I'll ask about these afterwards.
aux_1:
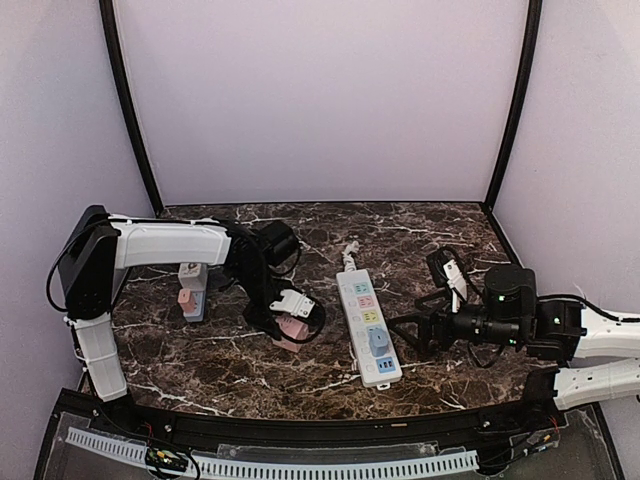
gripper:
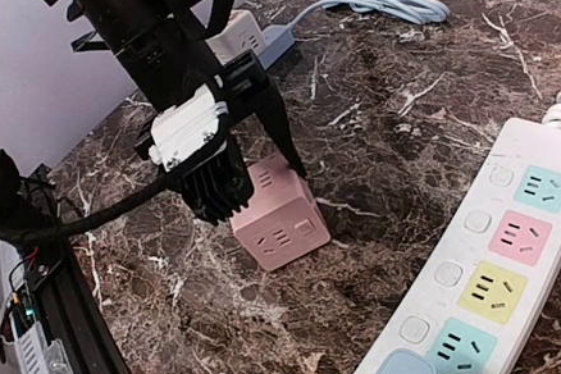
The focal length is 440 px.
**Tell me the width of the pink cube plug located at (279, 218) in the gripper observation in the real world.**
About 6.3 cm across.

